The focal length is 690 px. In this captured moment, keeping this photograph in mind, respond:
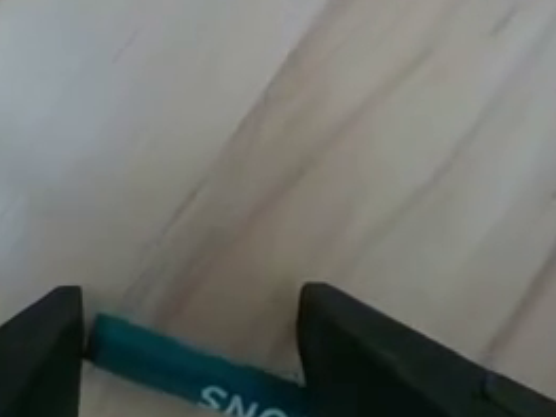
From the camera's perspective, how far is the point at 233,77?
11.4 centimetres

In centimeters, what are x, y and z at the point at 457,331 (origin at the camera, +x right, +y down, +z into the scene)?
(2.9, 2.0, 12.1)

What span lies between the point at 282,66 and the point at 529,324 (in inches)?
2.33

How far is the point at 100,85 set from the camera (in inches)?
4.29

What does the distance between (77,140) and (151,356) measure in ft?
0.12

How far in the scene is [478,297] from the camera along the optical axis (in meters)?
0.12

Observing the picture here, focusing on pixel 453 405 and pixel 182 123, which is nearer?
pixel 453 405

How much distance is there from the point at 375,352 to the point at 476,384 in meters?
0.01

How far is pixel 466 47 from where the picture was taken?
0.400 feet

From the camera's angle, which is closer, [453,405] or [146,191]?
[453,405]

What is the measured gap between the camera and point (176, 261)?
0.366 feet

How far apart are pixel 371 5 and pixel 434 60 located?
1.4 centimetres

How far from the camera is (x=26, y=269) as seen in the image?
106mm

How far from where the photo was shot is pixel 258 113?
11.5cm

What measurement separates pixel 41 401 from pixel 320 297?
0.04 metres

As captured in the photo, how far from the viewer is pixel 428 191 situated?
0.395ft

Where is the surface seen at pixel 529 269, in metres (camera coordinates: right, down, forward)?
(0.040, 0.010, 0.124)

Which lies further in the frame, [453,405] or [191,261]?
[191,261]

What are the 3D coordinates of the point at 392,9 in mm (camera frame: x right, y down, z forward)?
(18, -33, 119)

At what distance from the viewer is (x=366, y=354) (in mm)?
86
